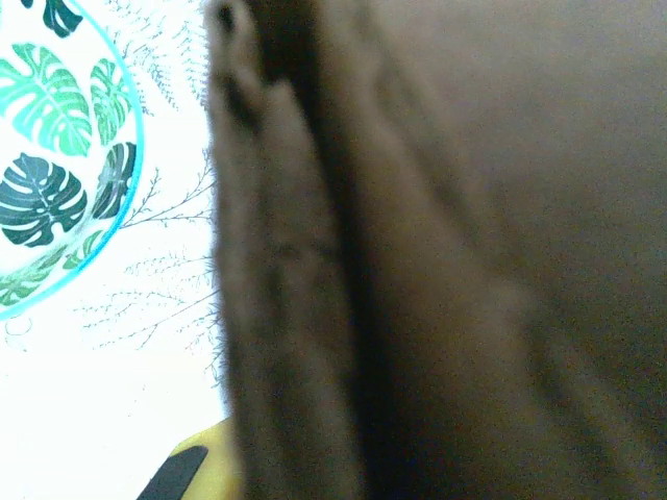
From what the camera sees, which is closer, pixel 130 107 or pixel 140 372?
pixel 130 107

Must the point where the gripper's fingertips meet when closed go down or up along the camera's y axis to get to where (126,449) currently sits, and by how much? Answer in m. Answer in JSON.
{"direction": "down", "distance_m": 0.052}

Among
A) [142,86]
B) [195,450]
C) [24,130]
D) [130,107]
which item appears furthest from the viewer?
[142,86]

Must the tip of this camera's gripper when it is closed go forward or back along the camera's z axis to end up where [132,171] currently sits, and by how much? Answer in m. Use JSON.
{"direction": "forward", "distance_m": 0.040}

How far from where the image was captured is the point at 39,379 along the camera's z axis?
6.49 inches

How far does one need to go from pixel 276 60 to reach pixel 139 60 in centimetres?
8.7

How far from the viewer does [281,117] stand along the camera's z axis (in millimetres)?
144

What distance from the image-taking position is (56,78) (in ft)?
0.508

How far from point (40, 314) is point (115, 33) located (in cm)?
13.0

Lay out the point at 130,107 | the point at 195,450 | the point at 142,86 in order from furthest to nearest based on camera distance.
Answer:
the point at 142,86, the point at 130,107, the point at 195,450

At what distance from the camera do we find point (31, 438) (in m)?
0.162

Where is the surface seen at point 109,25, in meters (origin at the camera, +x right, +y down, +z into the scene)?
(-0.105, -0.104, 0.186)

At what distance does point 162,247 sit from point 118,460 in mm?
94

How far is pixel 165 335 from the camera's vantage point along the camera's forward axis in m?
0.184

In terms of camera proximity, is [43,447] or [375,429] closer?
[375,429]

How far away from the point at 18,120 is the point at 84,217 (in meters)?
0.051

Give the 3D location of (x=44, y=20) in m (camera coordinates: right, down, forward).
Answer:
(-0.100, -0.078, 0.137)

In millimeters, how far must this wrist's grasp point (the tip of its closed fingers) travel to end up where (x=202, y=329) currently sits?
116

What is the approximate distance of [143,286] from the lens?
18.2 centimetres

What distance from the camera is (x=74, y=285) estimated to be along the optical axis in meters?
0.172

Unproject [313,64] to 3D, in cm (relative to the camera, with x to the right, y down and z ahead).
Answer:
(-0.9, -6.8, 14.7)

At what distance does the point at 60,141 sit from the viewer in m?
0.164

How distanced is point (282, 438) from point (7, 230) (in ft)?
0.494

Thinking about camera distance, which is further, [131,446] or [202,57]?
[202,57]

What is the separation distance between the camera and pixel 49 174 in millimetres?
163

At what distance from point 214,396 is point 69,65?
0.486 ft

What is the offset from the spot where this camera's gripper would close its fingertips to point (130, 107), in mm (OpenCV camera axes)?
(-71, -82, 42)
